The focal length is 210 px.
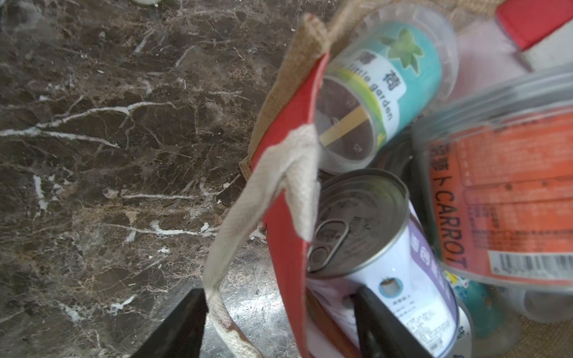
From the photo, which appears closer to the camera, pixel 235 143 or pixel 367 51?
pixel 367 51

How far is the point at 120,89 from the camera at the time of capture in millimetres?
272

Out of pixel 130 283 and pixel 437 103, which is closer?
pixel 437 103

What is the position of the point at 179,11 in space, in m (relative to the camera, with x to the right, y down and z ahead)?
(-0.158, -0.231, 0.309)

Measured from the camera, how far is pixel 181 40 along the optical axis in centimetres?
30.4

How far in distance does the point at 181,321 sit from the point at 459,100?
0.154 meters

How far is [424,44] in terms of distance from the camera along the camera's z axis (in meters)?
0.110

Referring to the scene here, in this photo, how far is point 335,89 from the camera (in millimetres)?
107

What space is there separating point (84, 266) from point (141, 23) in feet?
0.999

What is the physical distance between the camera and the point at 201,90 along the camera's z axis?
30.1 cm

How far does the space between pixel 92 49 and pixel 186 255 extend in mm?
281

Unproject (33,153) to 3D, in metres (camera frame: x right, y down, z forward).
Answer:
(-0.296, -0.028, 0.238)

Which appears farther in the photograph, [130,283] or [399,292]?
[130,283]

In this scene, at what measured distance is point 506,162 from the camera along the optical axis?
0.100 meters

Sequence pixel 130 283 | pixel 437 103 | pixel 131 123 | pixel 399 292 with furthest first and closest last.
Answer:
pixel 131 123, pixel 130 283, pixel 437 103, pixel 399 292

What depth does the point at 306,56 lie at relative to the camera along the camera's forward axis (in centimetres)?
7.9

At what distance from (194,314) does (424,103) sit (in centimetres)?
14.4

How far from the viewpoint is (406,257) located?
0.316ft

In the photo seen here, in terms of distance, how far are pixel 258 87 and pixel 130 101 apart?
175 mm

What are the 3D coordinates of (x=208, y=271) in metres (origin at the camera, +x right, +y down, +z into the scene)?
(-0.032, 0.035, 0.085)

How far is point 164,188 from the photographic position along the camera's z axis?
0.270 metres

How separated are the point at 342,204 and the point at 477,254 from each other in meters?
0.067

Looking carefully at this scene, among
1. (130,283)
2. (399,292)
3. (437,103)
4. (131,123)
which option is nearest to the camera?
(399,292)
